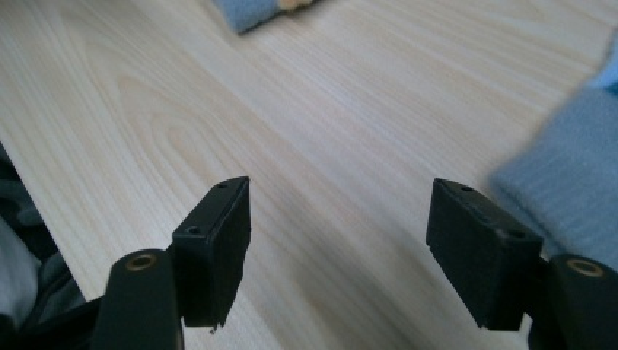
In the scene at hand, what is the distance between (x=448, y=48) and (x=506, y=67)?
0.027 metres

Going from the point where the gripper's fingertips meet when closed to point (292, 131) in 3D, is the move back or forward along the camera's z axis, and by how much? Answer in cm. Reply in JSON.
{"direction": "forward", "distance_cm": 3.4}

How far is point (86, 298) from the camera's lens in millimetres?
124

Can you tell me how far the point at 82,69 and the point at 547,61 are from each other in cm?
24.4

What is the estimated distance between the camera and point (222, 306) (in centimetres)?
7.2

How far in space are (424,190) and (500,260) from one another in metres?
0.062

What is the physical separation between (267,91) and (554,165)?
124mm

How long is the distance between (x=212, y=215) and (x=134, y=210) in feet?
0.284

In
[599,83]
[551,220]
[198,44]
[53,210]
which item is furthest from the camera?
[198,44]

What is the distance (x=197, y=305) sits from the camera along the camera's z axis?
0.069 meters

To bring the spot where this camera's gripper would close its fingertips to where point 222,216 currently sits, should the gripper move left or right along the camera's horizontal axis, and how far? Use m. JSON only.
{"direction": "left", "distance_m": 0.029}

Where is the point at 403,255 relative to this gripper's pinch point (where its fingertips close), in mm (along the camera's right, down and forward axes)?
(26, 24, 5)

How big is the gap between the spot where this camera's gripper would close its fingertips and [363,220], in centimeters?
2.2

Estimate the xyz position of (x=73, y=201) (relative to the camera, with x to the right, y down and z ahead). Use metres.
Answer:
(-0.111, 0.013, 0.148)

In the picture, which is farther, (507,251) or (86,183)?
(86,183)

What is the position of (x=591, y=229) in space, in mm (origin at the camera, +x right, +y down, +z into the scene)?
(90, 18, 100)

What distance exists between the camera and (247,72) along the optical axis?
0.165 m

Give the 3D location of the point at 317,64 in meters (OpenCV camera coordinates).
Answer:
(0.004, -0.056, 0.160)

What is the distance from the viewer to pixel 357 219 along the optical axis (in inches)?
4.95

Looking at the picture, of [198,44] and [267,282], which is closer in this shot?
[267,282]

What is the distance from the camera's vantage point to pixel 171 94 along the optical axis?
0.547 ft

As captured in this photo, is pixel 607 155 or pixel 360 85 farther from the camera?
pixel 360 85

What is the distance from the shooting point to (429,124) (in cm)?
13.8

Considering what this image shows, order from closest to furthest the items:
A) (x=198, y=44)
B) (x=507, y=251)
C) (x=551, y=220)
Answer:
(x=507, y=251)
(x=551, y=220)
(x=198, y=44)

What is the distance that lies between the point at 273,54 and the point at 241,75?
2.0 centimetres

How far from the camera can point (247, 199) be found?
9.4 centimetres

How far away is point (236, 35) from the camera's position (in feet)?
0.579
